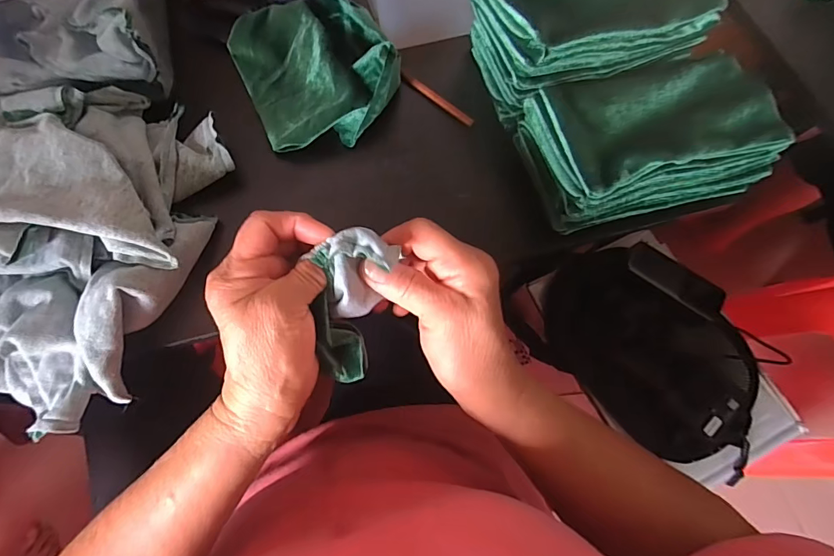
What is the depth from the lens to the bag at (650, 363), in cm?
57.7
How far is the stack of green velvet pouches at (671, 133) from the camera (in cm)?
34.2
